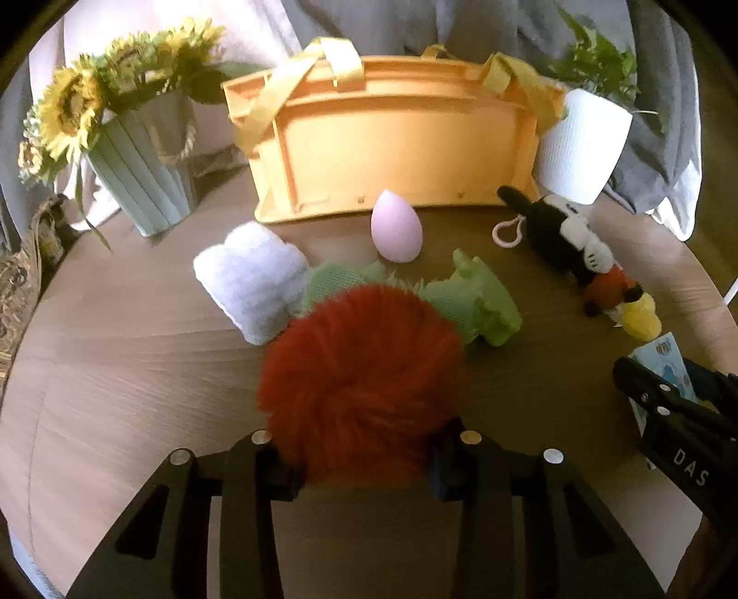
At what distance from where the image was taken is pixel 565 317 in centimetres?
16.6

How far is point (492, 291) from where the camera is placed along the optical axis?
0.141m

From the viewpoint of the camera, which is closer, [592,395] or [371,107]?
[592,395]

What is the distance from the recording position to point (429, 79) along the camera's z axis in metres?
0.150

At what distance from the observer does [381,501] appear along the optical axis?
0.360ft

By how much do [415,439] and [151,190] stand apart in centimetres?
34.4

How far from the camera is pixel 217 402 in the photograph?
14.4cm

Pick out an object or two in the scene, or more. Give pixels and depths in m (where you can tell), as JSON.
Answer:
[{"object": "orange basket", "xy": [396, 148], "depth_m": 0.201}, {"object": "pink egg sponge", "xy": [396, 233], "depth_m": 0.192}, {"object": "green plush toy", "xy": [479, 300], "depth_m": 0.133}, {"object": "white folded towel", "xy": [251, 281], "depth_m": 0.143}, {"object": "round wooden table", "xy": [115, 369]}, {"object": "sunflower pot", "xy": [138, 161]}]

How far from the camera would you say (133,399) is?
0.467 feet

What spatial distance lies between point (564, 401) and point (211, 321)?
23.7cm

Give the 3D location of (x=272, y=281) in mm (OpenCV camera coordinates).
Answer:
(-49, -16, 145)

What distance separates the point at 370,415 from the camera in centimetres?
7.5

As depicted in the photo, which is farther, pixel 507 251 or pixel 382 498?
pixel 507 251

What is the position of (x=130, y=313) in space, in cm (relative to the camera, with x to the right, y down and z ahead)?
(-21.5, 0.1, 19.4)

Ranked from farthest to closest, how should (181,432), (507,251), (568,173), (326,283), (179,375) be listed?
(568,173) > (507,251) > (179,375) > (181,432) > (326,283)

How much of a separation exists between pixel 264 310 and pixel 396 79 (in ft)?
0.595

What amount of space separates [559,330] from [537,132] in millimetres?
176

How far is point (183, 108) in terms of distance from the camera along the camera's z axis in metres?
0.202
